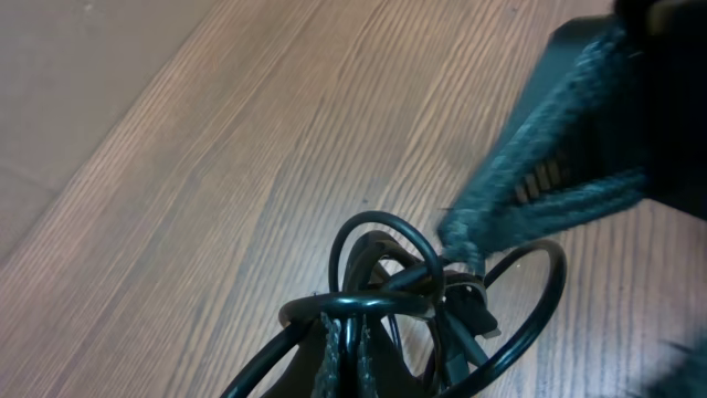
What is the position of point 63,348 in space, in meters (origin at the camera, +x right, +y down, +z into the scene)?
(-0.288, 0.147, 0.351)

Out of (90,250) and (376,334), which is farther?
(90,250)

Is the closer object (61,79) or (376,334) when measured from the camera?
(376,334)

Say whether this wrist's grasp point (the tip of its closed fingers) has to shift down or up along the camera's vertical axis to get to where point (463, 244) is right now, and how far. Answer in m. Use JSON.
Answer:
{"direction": "up", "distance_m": 0.021}

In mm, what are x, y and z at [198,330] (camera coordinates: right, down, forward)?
(-148, 123, 337)

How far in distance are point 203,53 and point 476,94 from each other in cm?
37.8

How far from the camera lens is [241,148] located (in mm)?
422

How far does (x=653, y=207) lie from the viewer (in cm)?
31.9

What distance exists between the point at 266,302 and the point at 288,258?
4.6 centimetres

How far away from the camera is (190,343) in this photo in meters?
0.333

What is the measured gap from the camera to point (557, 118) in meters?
0.096

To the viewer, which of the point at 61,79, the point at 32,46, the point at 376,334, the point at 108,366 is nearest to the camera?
the point at 376,334

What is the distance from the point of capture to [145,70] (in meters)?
0.492

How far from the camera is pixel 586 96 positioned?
9.6 centimetres

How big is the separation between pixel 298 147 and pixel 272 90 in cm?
10.1

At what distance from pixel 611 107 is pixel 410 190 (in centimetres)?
26.5

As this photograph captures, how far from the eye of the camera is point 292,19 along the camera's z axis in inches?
20.07

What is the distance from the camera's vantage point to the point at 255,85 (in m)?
0.464

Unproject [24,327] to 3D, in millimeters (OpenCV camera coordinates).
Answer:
(-341, 132, 368)

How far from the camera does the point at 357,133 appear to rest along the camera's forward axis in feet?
1.329

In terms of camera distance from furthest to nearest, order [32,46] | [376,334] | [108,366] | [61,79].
[61,79], [32,46], [108,366], [376,334]

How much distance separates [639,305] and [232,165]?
412mm

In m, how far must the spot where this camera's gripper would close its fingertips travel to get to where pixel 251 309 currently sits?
0.270

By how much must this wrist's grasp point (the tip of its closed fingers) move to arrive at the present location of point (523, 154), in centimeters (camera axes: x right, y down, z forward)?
(4.7, -4.6, 0.3)

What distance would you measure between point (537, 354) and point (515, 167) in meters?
0.250

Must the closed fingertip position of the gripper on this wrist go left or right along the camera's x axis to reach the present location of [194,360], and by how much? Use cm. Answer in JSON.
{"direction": "left", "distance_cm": 14.5}
